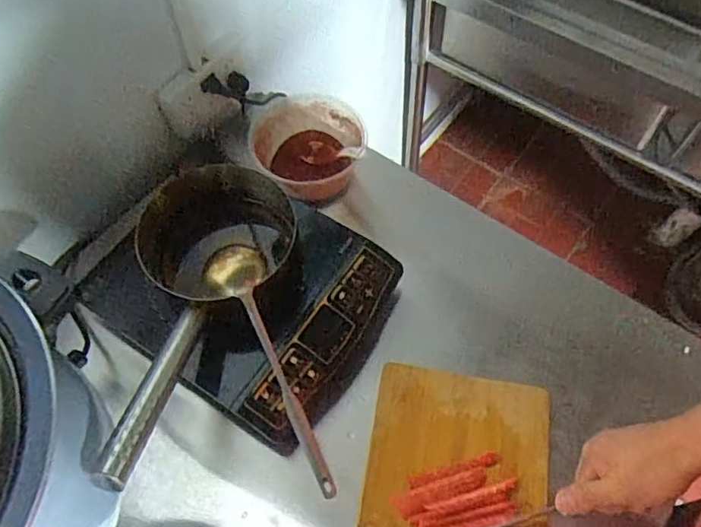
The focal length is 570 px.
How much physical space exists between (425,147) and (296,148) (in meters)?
0.731

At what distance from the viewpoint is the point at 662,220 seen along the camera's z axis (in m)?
1.337

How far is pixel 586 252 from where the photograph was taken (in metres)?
1.420

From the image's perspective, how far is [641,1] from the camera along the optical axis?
1.069 m

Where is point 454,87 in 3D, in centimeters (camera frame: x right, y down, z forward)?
(24.7, -41.6, 134.2)

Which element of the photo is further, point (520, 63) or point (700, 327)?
point (700, 327)

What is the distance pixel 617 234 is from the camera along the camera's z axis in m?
1.389

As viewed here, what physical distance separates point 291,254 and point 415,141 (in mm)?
880

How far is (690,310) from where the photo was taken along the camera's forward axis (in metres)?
1.322

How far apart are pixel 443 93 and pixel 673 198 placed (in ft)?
1.906

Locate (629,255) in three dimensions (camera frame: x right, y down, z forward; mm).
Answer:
(685, -19, 1386)

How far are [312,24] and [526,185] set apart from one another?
67.9 centimetres

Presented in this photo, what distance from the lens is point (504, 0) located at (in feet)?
2.924

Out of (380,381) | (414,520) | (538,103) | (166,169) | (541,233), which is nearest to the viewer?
(414,520)

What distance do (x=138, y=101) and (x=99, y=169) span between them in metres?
0.102

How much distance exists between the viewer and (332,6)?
1.125 metres

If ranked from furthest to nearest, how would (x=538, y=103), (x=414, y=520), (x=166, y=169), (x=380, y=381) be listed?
(x=538, y=103) > (x=166, y=169) > (x=380, y=381) > (x=414, y=520)

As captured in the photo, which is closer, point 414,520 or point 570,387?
point 414,520

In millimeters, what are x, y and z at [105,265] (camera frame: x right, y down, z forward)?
(-290, 3, 671)

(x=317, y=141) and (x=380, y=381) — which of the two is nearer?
(x=380, y=381)

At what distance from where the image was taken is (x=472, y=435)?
0.626 m

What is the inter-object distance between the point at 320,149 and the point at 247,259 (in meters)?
0.270

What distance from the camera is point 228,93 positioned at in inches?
29.99
